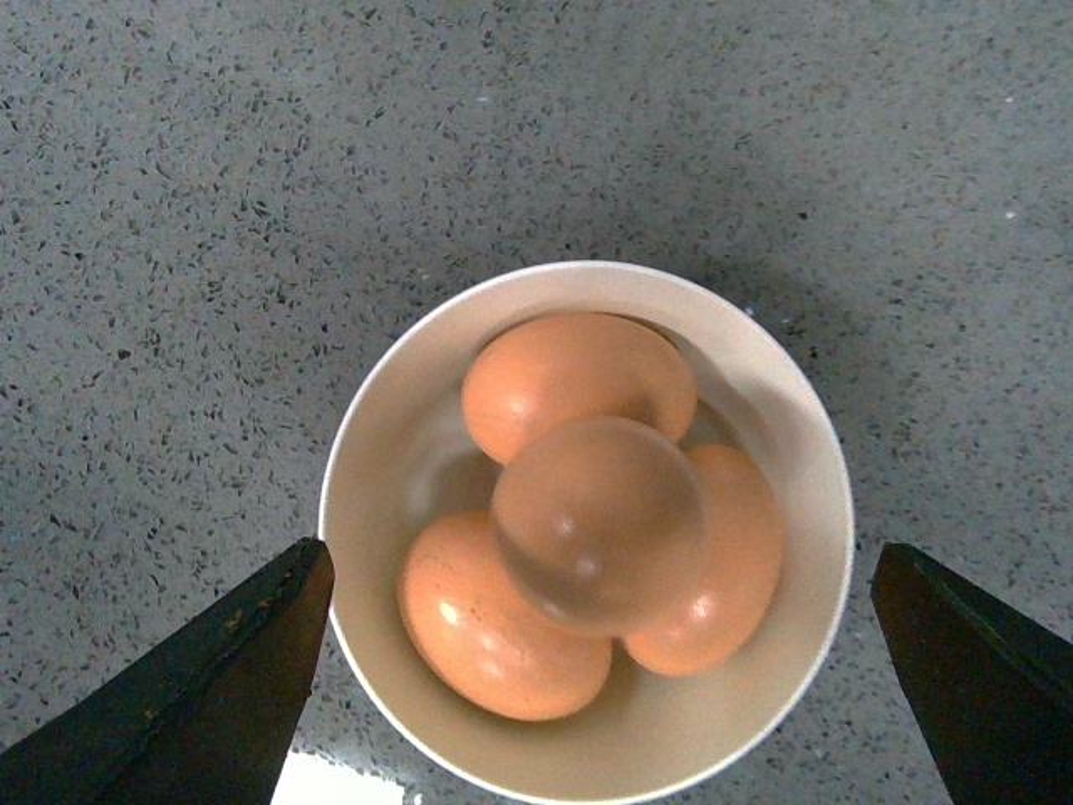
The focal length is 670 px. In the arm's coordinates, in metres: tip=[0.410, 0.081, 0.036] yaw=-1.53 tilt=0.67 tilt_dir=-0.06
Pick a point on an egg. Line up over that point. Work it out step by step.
Egg: at (599, 525)
Where the gripper would land: (570, 550)
Offset right in the image: about 0.004 m
Offset up in the image: about 0.005 m
Image right, in the arm's axes = (cos(yaw), sin(yaw)) = (cos(-1.53), sin(-1.53)) = (0.041, -0.999)
Image up, in the arm's axes = (-sin(yaw), cos(yaw)) = (0.999, 0.041)
Move = offset right * image right + offset up * image up = 0.004 * (0.041, -0.999) + 0.005 * (0.999, 0.041) = (0.005, -0.004) m
New position = tip + move = (0.410, 0.081) + (0.005, -0.004) = (0.415, 0.077) m
Distance to move = sqrt(0.005^2 + (-0.004)^2) = 0.006 m
Lined up to begin with (within 0.02 m)? 0.006 < 0.02, so yes
